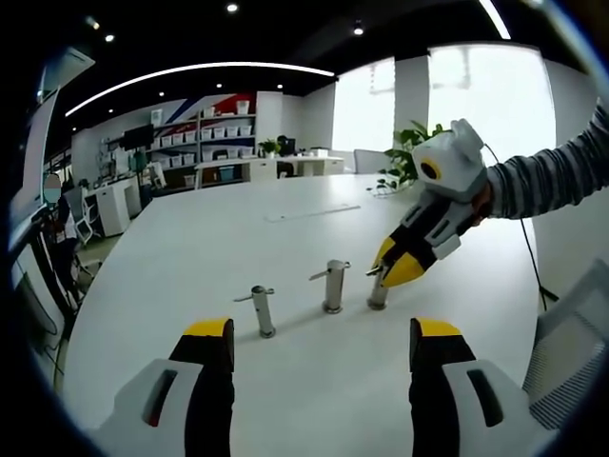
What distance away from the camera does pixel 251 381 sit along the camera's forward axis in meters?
0.14

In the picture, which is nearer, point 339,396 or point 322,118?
point 339,396

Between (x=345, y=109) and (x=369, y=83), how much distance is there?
890mm

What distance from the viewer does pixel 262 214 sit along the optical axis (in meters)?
0.55

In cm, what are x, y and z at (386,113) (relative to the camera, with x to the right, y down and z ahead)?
(119.6, -205.3, 288.0)

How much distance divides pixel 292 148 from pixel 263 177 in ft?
4.04

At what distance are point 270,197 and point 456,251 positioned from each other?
0.62m

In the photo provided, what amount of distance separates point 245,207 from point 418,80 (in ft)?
10.06

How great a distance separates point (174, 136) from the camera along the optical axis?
11.602 ft

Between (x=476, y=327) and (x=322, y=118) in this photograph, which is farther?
(x=322, y=118)

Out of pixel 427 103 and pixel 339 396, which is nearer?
pixel 339 396

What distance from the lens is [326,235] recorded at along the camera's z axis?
434 mm

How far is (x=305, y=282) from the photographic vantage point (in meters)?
0.28

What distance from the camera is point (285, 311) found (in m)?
0.23

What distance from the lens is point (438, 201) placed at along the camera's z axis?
8.04 inches

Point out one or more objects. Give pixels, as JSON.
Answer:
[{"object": "window", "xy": [466, 101]}]

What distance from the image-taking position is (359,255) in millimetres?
359

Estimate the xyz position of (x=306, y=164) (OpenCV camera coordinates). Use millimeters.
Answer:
(-190, -1260, 3534)
